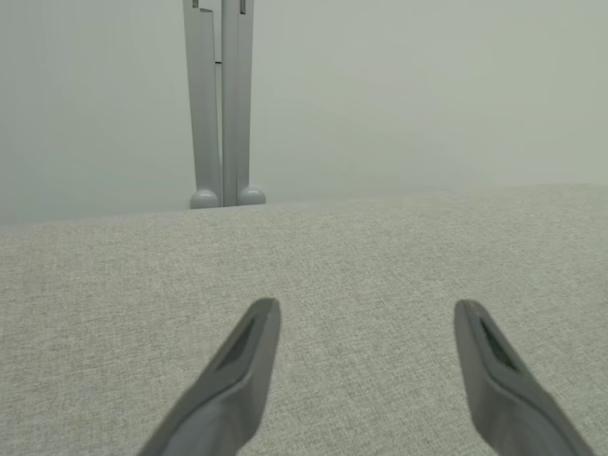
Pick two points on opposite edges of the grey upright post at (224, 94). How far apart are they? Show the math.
Real span ≈ 7.8 cm
Edges: (188, 96), (250, 94)
Span in pixels = √((250 − 188)² + (96 − 94)²) = 62 px
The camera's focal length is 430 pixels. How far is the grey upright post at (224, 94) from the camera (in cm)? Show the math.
Depth = focal length × real span / span in pixels = 430 × 7.8 / 62 = 54.1 cm
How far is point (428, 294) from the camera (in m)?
0.28
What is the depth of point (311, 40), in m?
0.56
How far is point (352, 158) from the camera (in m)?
0.69
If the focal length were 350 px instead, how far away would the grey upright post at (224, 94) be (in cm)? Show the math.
Depth = focal length × real span / span in pixels = 350 × 7.8 / 62 = 44.0 cm
